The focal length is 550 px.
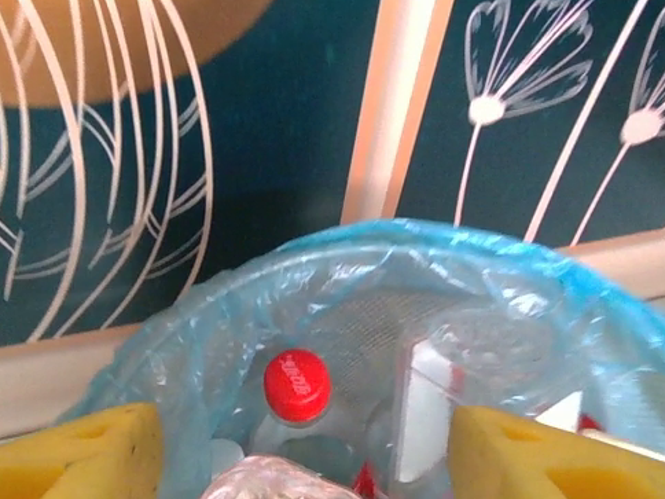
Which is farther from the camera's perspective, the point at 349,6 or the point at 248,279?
the point at 349,6

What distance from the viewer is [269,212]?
1.194 ft

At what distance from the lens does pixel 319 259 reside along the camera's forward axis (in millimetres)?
243

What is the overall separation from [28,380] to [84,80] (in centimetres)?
27.3

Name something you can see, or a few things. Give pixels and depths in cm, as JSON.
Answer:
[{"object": "red-capped bottle", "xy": [298, 386], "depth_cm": 24.0}]

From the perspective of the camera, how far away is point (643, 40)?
0.356m

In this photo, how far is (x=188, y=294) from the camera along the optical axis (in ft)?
0.724

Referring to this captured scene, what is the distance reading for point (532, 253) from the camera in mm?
241

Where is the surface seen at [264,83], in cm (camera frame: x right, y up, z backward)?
(-3.7, 9.0, -29.0)

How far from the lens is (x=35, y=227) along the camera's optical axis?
310 millimetres

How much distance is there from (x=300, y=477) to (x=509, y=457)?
0.374 ft

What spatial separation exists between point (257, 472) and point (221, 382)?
0.075m

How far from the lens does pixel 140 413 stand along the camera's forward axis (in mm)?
84

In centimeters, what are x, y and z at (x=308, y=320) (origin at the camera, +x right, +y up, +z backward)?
(-1.2, -3.3, -25.4)

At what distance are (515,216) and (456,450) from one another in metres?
0.391

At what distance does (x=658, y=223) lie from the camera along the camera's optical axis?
0.544 m

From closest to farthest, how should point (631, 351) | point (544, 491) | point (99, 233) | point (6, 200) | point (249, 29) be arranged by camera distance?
point (544, 491), point (631, 351), point (249, 29), point (6, 200), point (99, 233)

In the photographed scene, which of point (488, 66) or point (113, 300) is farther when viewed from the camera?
point (113, 300)
